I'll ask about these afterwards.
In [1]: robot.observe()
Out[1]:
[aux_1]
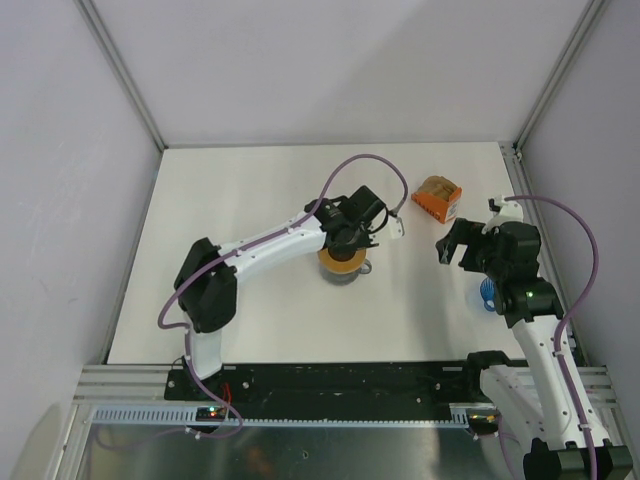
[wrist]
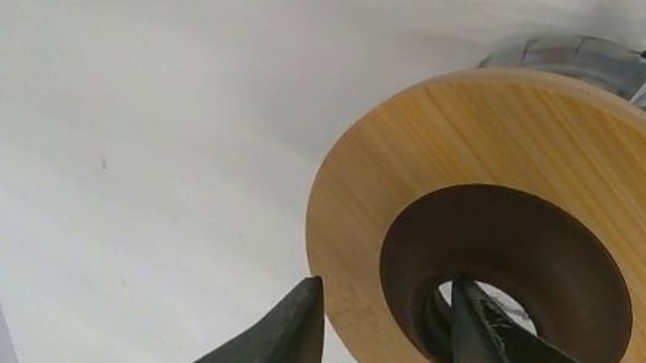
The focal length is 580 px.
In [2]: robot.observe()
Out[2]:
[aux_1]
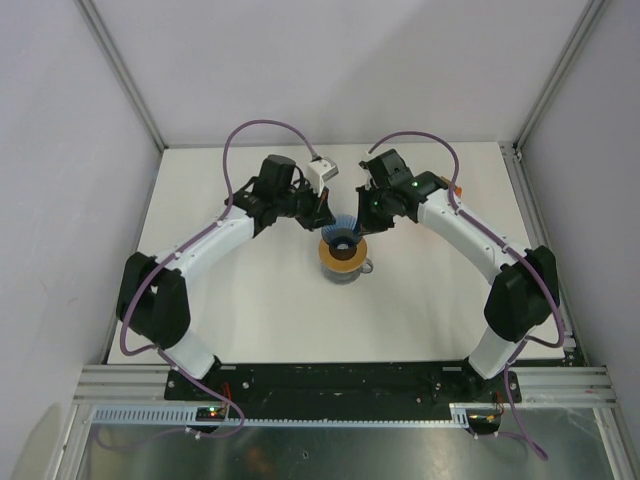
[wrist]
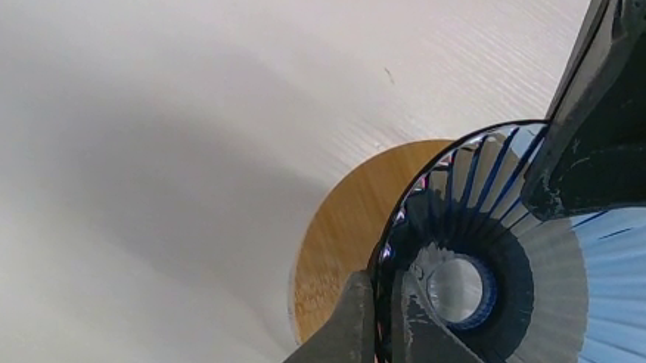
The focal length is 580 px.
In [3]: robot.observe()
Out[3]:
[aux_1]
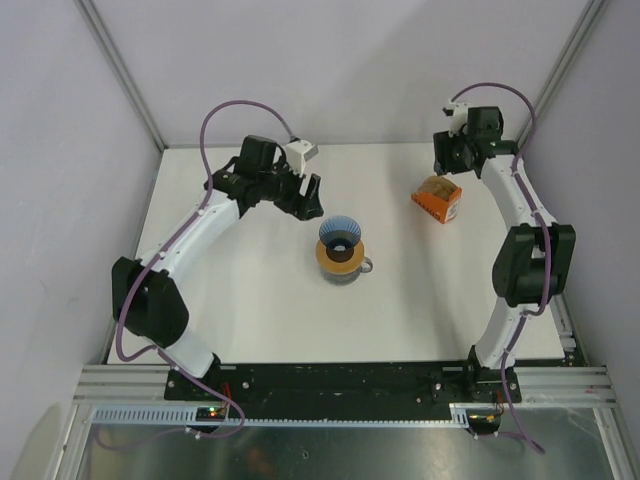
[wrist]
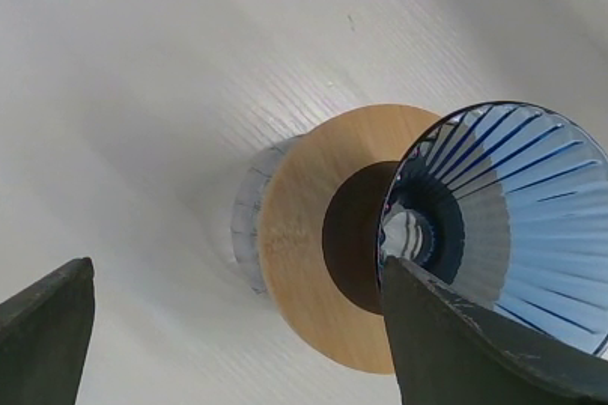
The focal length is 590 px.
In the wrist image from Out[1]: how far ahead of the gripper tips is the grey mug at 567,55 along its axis Along the gripper's pointing direction, the grey mug at 567,55 lies ahead of the fingertips by 9.2 cm.
